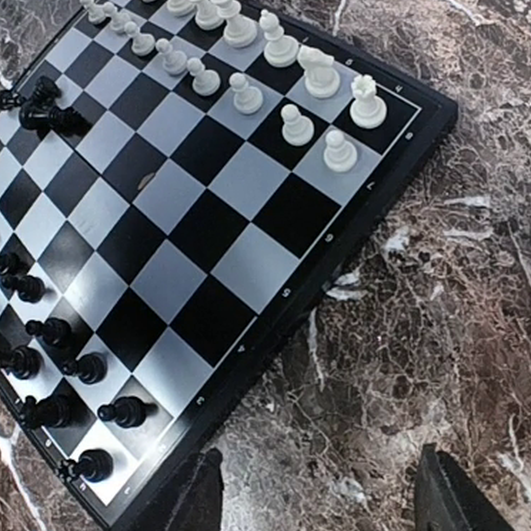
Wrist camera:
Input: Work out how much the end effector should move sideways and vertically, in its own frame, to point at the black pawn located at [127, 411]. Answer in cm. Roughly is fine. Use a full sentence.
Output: The sideways and vertical offset from the gripper's axis to the black pawn located at [127, 411] is 9 centimetres left and 8 centimetres down.
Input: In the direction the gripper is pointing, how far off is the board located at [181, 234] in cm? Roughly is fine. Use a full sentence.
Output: The along-axis distance from the fingertips to the board located at [181, 234] works out to 15 centimetres.
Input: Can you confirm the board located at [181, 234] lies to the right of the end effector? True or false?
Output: False
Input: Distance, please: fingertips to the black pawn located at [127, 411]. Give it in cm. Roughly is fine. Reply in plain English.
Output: Distance from the fingertips to the black pawn located at [127, 411]: 15 centimetres.
